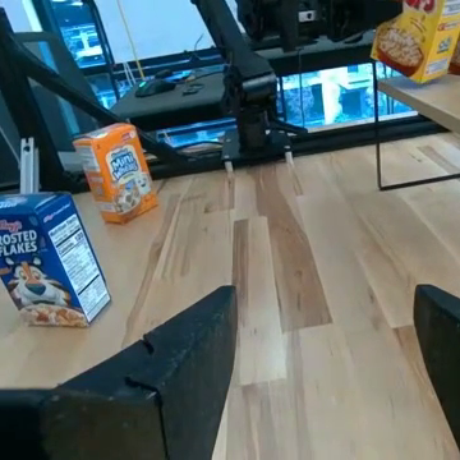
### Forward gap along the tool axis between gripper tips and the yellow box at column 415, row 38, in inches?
14 in

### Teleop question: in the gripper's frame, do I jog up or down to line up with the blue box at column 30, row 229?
down

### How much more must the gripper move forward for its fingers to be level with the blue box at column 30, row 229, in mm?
226 mm

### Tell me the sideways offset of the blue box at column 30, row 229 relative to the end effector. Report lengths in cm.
23 cm to the left

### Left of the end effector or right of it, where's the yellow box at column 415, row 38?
right

